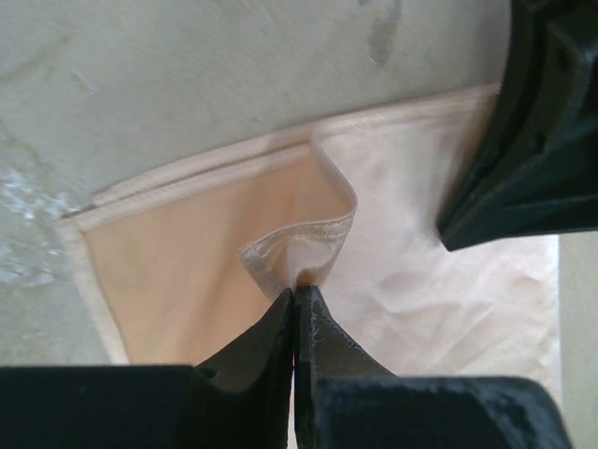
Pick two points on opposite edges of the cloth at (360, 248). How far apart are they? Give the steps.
True size ≈ 26.7 cm
Endpoints: (69, 255), (556, 244)
Size in pixels = √((556 - 69)² + (255 - 244)²) = 487 px
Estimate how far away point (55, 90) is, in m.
0.16
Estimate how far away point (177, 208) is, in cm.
18.2
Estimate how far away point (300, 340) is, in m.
0.10
